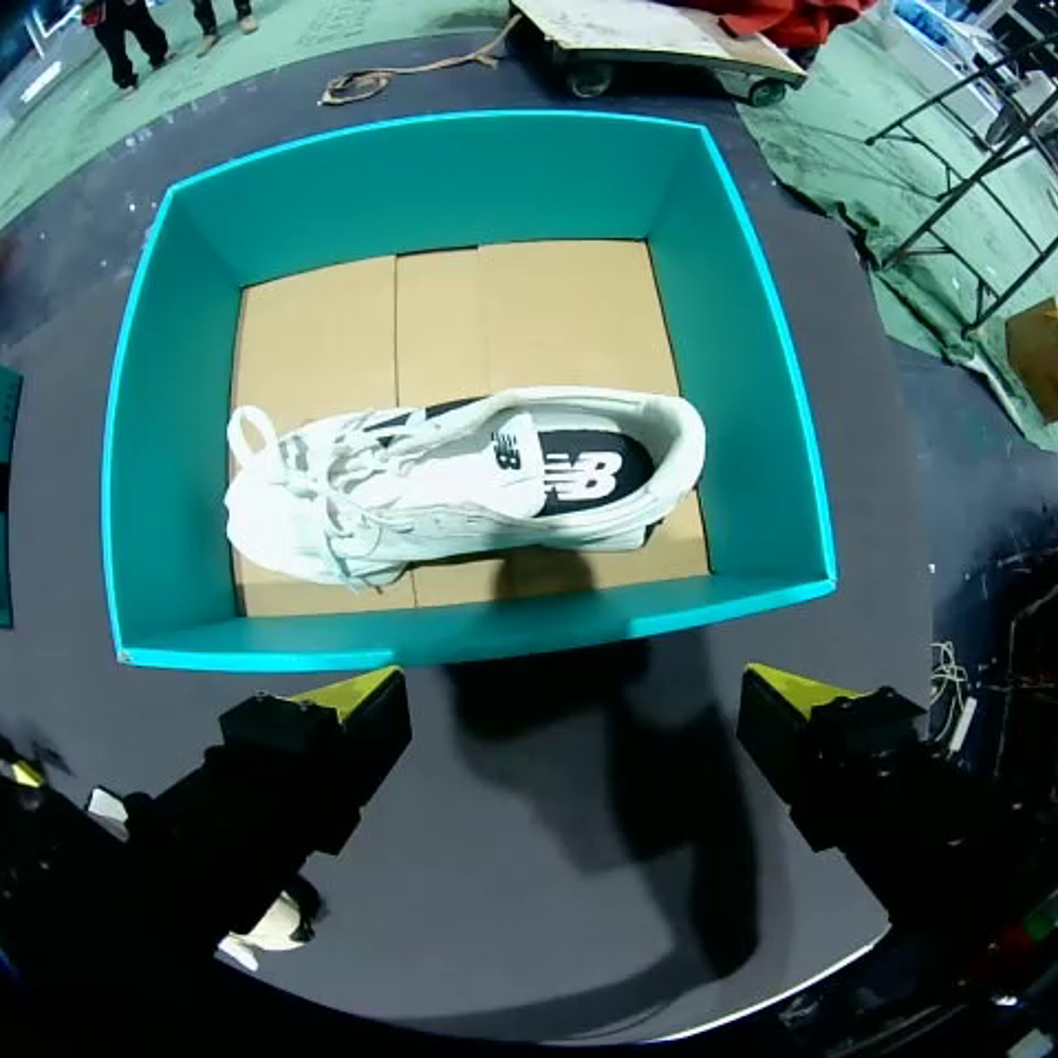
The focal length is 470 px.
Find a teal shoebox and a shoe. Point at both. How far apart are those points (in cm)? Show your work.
Teal shoebox: pixel (439, 181), depth ≈ 25.2 cm
Shoe: pixel (351, 497), depth ≈ 22.3 cm
Gap in the image plane ≈ 21.7 cm
Depth gap = 25.2 - 22.3 = 2.9 cm
Distance = √(gap in the image plane² + depth gap²) = √(21.7² + 2.9²) = 21.9 cm
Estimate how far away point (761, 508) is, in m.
0.26
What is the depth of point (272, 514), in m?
0.23
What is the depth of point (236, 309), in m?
0.29
